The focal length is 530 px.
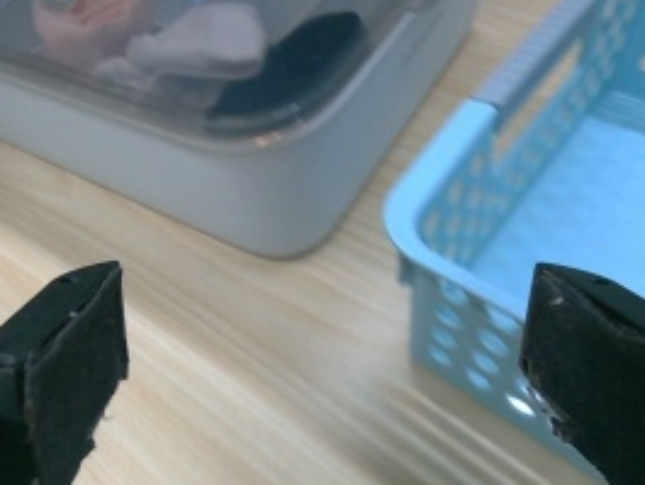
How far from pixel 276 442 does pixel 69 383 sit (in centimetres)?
14.2

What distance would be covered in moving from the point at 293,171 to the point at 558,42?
105mm

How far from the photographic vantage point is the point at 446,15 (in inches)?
10.32

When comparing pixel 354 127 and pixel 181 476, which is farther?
pixel 354 127

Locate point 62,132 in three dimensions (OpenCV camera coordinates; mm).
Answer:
(-129, -54, 252)

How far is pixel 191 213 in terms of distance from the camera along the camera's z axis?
0.25m

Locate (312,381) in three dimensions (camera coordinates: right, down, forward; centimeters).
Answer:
(-0.4, 5.6, 21.1)

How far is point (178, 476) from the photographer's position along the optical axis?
7.56 inches

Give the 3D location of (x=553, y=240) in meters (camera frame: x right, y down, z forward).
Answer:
(0.101, -0.001, 0.241)

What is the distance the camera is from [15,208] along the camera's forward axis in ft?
0.93

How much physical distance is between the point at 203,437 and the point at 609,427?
0.16 meters

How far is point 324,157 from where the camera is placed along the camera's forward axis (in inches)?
8.42

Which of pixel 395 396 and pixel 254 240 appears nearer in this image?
pixel 395 396

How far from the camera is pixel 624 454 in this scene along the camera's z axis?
0.243 feet

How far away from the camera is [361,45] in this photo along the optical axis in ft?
0.67

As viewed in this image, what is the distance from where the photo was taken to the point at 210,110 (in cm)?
18.8

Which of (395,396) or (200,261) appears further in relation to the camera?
(200,261)

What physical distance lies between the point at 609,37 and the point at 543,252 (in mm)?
101

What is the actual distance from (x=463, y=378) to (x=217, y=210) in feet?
0.39

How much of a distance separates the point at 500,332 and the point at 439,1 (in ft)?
0.52

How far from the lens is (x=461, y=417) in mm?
199
